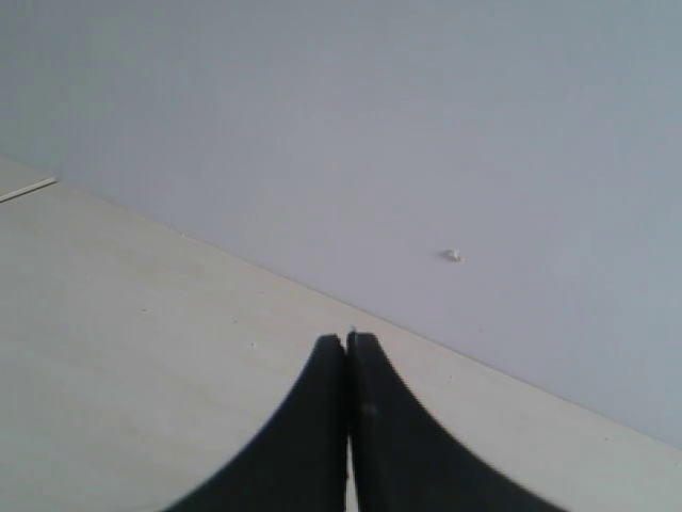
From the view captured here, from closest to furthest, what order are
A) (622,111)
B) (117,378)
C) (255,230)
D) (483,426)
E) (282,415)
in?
1. (282,415)
2. (117,378)
3. (622,111)
4. (483,426)
5. (255,230)

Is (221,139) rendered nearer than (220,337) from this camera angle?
No

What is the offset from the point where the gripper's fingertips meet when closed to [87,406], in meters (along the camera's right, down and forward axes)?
(-0.185, 0.095, 0.267)

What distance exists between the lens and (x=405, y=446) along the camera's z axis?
0.239ft

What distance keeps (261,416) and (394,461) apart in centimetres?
40.8

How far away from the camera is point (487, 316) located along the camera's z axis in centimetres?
65.1

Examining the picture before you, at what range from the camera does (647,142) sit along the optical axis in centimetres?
52.4

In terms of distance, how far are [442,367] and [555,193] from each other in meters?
0.250

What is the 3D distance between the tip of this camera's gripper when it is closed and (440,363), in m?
0.573

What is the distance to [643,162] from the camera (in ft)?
1.753

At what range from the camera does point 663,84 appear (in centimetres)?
49.8

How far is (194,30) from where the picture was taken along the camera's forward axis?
555 millimetres

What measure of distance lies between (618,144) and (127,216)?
1.893ft

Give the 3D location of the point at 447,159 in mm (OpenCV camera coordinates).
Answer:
(117, -79, 568)

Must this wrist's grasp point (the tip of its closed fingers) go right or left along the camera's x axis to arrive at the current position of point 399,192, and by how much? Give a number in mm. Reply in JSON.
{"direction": "right", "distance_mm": 67}

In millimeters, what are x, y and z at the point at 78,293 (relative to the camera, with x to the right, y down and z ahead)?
(-245, 58, 498)

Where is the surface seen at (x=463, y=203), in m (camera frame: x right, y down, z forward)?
(0.139, -0.033, 0.589)

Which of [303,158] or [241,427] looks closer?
[241,427]

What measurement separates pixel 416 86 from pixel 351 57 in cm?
7.3

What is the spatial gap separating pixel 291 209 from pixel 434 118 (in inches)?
7.86

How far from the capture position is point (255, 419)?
443 mm

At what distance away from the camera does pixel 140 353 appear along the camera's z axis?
45.8 centimetres

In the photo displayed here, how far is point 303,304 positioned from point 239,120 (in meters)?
0.236

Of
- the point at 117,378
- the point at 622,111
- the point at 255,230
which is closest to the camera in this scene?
the point at 117,378

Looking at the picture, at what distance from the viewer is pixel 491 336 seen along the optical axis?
0.663 meters

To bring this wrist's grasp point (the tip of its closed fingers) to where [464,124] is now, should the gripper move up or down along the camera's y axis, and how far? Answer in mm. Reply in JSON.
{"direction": "up", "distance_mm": 144}

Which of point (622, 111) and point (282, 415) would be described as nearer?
point (282, 415)
